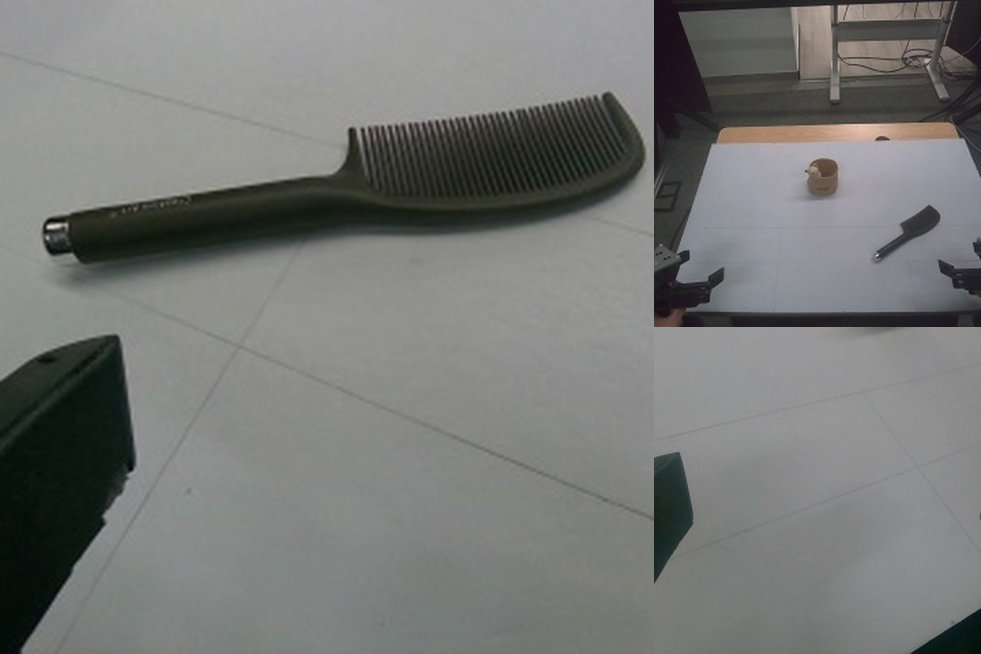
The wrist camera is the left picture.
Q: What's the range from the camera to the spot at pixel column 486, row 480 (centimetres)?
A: Roughly 17.0 centimetres.
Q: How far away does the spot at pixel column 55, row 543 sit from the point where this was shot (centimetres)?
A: Roughly 7.5 centimetres.
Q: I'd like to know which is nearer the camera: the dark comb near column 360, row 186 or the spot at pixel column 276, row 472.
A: The spot at pixel column 276, row 472.
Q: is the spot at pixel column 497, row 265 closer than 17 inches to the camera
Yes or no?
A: Yes.
